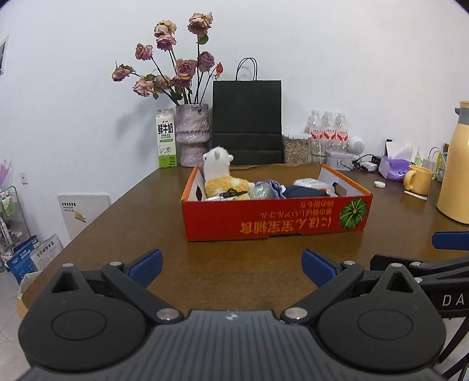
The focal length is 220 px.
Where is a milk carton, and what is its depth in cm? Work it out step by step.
Pixel: (167, 138)
Endpoints: (156, 139), (175, 137)
Size in the image = √((175 − 156)² + (139 − 137)²) = 19 px
True size ≈ 7.4 cm
Depth = focal length × true size / size in the image = 220 × 7.4 / 19 = 85.7 cm
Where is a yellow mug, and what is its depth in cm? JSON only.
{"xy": [418, 179], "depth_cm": 51.9}
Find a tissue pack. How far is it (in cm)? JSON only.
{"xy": [394, 167], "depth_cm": 65.0}
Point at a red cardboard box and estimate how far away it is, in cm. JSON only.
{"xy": [273, 218], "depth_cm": 33.4}
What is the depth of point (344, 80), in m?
0.768
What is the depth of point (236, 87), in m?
0.727
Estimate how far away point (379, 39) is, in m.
0.663
